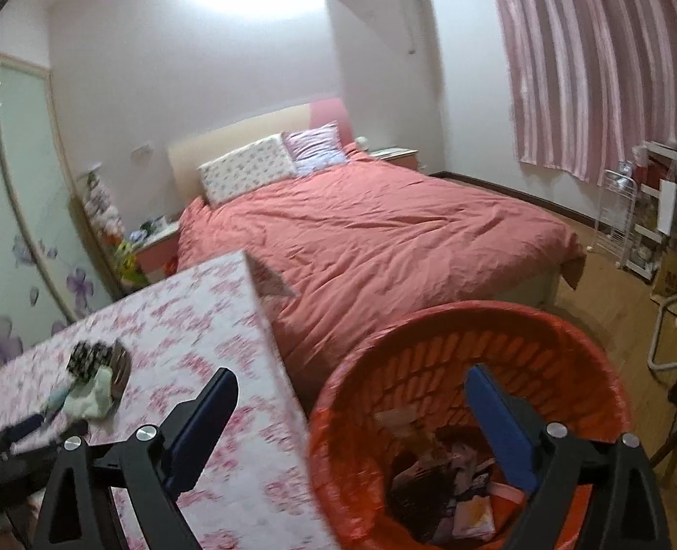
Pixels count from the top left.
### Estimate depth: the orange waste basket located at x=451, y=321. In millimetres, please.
About 295 mm

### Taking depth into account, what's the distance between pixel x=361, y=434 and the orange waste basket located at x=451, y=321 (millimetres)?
About 146 mm

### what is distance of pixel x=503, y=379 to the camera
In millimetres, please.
About 303 mm

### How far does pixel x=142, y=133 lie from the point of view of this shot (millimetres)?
About 1726 mm

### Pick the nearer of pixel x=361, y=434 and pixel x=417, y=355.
Pixel x=361, y=434

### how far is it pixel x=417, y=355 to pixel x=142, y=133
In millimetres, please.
About 2422 mm

